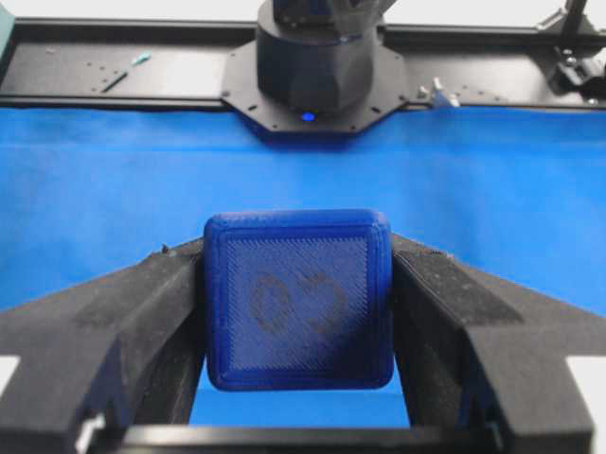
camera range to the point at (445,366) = 10.2 centimetres
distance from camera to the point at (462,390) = 9.3 centimetres
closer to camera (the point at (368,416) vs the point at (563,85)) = the point at (368,416)
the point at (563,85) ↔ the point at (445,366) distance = 69.6 centimetres
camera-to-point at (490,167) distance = 60.2 centimetres
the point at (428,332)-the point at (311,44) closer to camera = the point at (428,332)
